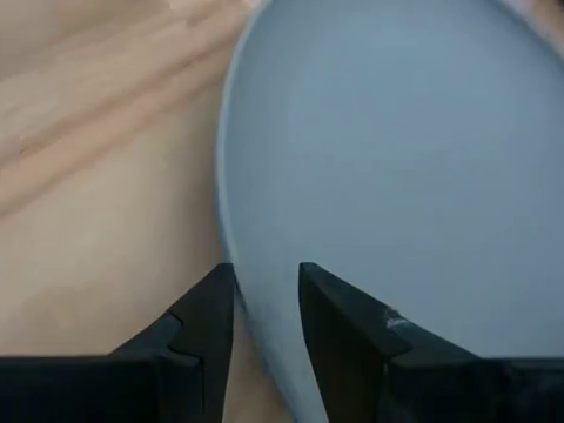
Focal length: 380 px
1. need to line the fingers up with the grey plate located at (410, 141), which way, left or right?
right
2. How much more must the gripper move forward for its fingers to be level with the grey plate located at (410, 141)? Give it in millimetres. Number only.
83
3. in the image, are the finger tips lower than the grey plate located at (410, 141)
yes
